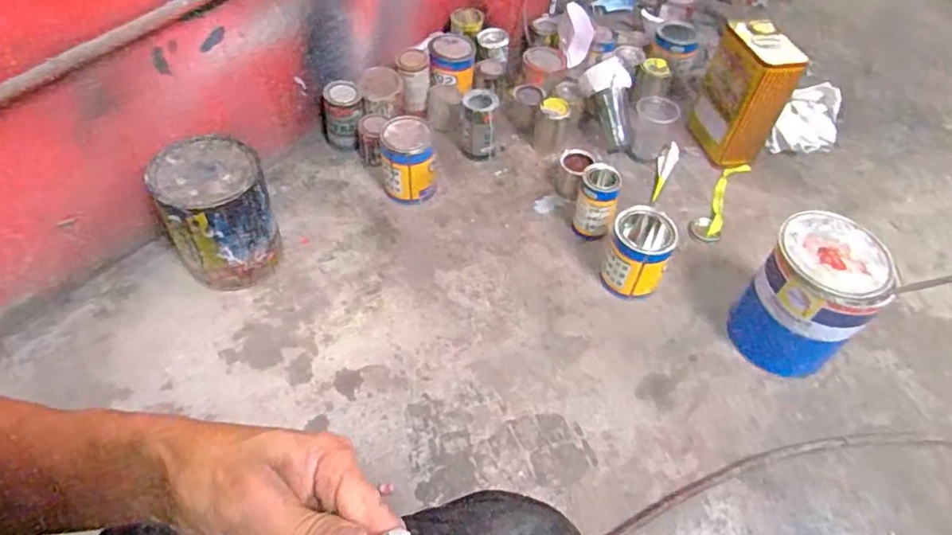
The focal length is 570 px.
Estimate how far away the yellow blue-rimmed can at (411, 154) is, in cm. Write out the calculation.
Edges: (405, 115), (411, 203)
True span ≈ 17.2 cm
Apparent span = √((411 - 405)² + (203 - 115)²) = 88 px
Depth = focal length × true span / apparent span = 570 × 17.2 / 88 = 111.4 cm
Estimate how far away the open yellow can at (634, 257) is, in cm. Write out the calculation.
Edges: (653, 207), (623, 297)
True span ≈ 16.5 cm
Apparent span = √((653 - 623)² + (297 - 207)²) = 95 px
Depth = focal length × true span / apparent span = 570 × 16.5 / 95 = 99.0 cm
